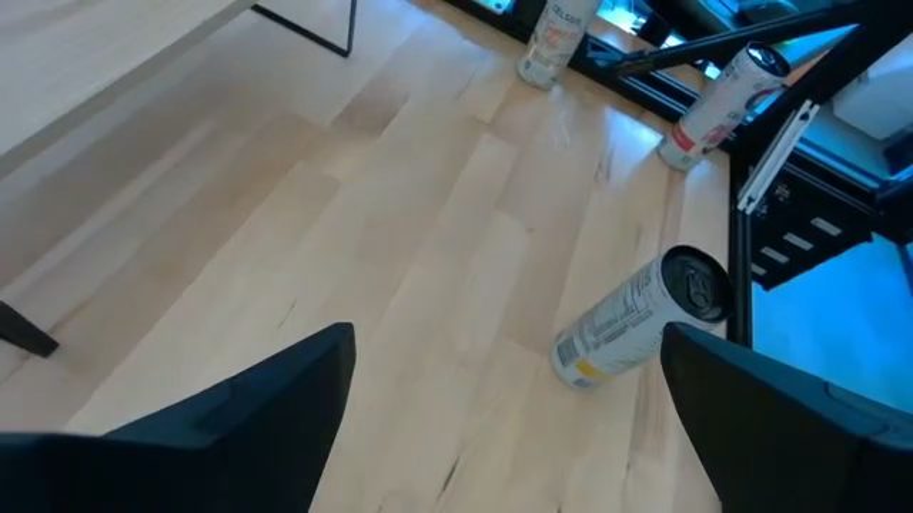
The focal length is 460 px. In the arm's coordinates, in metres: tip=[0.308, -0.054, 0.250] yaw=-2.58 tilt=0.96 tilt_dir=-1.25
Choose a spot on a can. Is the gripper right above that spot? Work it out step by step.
Can: at (676, 291)
Going straight down, the gripper lands at: (354, 483)
Gap right in the image ≈ 0.163 m
Gap up in the image ≈ 0.095 m
Image right, in the arm's axes = (cos(yaw), sin(yaw)) = (cos(-2.58), sin(-2.58)) = (-0.846, -0.533)
Image up, in the arm's axes = (-sin(yaw), cos(yaw)) = (0.533, -0.846)
Move = gap right × image right + gap up × image up = 0.163 × (-0.846, -0.533) + 0.095 × (0.533, -0.846) = (-0.087, -0.167) m
Goal = tip + move = (0.308, -0.054) + (-0.087, -0.167) = (0.221, -0.221) m
Length of the move = √((-0.087)² + (-0.167)²) = 0.188 m
Lined up (within 0.02 m)? 0.188 ≥ 0.02, so no
